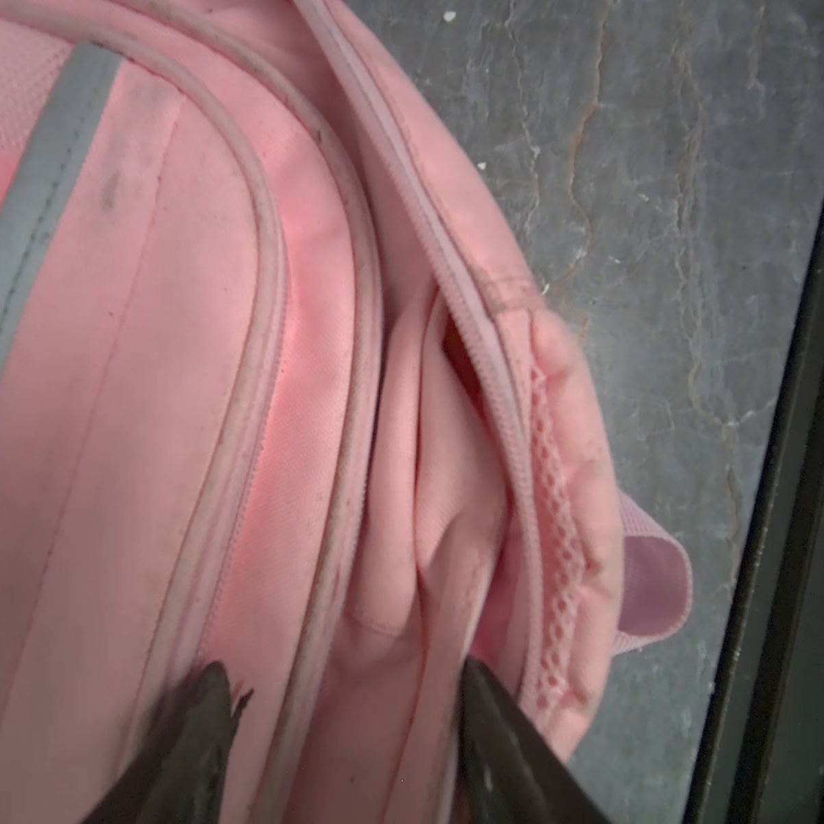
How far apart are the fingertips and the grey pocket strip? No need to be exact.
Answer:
Roughly 13 cm.
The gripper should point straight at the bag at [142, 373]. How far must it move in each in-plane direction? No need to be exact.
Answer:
Left: 4 cm, up: 5 cm.
